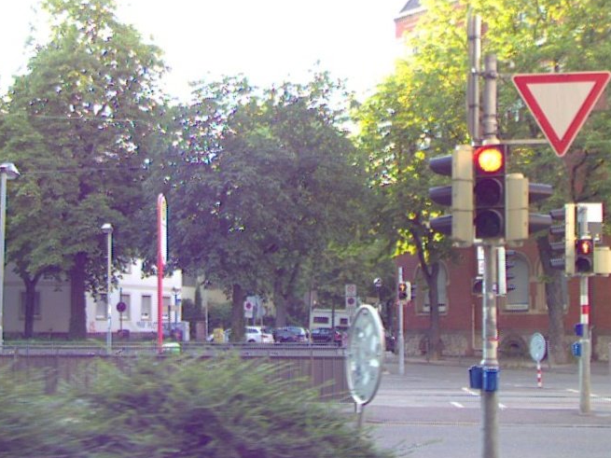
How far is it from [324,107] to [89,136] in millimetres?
10080

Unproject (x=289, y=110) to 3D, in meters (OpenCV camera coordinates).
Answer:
(-0.64, -3.89, 32.15)

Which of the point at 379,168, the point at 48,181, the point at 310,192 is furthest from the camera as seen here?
the point at 379,168

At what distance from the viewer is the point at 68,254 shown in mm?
39896

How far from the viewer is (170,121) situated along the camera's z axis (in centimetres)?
3209

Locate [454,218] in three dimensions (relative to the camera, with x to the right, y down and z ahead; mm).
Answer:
(1328, -74, 8732)

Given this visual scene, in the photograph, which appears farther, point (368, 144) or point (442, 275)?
point (442, 275)

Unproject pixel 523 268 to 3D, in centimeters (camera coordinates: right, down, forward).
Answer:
(971, 180, 4360)

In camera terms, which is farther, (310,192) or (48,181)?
(48,181)

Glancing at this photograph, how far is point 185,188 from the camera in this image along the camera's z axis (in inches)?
1205

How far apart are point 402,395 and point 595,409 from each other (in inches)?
155

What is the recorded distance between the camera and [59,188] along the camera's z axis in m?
42.3

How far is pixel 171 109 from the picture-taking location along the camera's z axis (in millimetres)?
31136

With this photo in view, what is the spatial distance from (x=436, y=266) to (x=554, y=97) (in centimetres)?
3861

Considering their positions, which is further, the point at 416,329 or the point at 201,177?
the point at 416,329

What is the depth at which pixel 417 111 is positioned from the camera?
37530 millimetres

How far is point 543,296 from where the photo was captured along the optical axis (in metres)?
38.2

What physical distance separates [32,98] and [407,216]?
1738 cm

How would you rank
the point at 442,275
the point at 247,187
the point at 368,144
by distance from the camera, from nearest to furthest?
the point at 247,187 → the point at 368,144 → the point at 442,275

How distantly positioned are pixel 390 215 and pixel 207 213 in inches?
373

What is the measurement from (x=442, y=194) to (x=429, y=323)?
3487 centimetres

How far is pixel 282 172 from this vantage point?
3329 cm

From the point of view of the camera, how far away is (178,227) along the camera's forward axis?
3143 cm
